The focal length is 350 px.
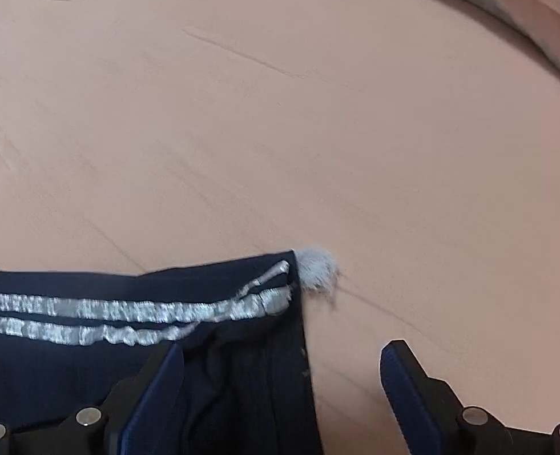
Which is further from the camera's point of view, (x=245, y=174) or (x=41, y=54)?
(x=41, y=54)

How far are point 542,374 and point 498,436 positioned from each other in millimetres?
233

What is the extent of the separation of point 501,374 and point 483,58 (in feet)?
1.235

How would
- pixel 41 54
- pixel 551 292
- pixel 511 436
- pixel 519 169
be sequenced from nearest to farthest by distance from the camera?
pixel 511 436 < pixel 551 292 < pixel 519 169 < pixel 41 54

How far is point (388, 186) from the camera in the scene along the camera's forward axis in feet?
0.913

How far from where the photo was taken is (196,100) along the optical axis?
1.045 ft

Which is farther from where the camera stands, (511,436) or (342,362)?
(342,362)

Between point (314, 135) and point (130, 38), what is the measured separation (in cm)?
28.0

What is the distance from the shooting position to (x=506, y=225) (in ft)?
0.866

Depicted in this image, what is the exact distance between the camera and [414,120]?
310mm

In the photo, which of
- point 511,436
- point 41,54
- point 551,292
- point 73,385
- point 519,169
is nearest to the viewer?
point 511,436

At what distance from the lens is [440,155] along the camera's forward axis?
0.293m

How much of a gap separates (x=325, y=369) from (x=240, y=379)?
0.057 meters

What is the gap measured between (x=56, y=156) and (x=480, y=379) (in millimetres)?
423

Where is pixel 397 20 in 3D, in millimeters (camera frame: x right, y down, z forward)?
(151, -275, 386)

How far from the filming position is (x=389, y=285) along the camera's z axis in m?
0.244

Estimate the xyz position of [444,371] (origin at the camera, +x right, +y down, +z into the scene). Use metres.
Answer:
(0.118, 0.102, 0.216)

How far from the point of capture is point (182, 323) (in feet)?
0.683

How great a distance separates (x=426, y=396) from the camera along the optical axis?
81 millimetres

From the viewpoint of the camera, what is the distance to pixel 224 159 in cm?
28.9

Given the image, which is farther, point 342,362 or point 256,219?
point 256,219

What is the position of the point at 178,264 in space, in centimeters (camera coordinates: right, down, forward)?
(-7.5, 2.6, 25.1)

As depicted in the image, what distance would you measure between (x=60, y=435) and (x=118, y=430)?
0.050ft
